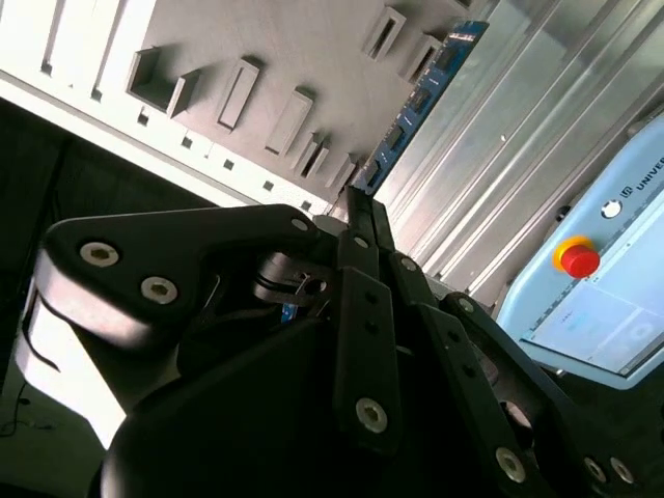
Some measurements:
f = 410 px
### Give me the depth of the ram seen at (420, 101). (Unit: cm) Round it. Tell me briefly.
18cm from the camera.

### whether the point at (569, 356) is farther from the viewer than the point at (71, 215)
no

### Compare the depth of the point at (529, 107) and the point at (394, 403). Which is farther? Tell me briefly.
Farther: the point at (529, 107)

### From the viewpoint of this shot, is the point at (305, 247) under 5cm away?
no

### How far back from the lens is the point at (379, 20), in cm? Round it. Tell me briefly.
Close to 29cm.

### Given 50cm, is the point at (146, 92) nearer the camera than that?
yes

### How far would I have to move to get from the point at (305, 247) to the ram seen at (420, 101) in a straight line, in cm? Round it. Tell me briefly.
10cm or so.

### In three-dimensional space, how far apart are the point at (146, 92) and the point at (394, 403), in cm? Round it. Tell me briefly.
Around 31cm.

